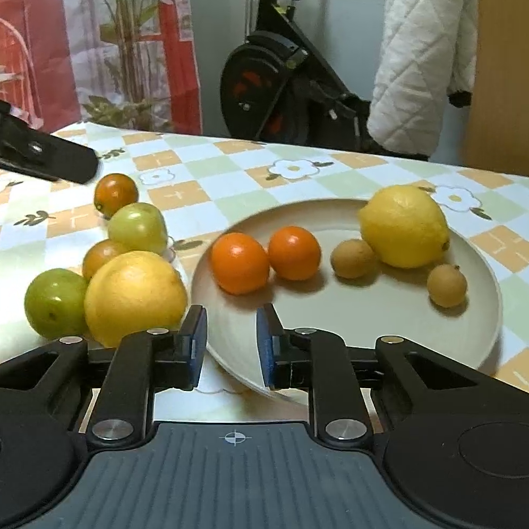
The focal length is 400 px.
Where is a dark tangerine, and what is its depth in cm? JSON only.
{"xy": [114, 193], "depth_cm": 34.5}
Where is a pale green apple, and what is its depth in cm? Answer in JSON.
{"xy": [138, 228], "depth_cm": 28.0}
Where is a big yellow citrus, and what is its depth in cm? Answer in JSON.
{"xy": [135, 298], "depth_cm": 19.5}
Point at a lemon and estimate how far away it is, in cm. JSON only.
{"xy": [404, 227], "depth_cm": 23.7}
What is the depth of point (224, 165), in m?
0.456
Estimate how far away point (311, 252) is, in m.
0.249
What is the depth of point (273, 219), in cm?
30.5
